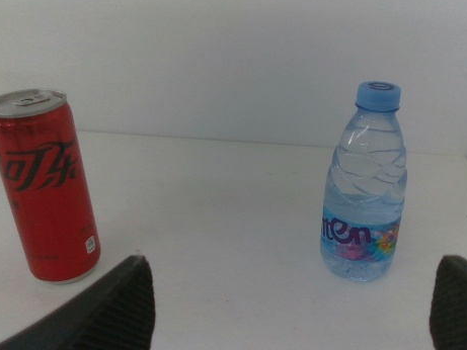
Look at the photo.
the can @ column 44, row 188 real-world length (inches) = 6.0
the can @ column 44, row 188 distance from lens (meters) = 0.331
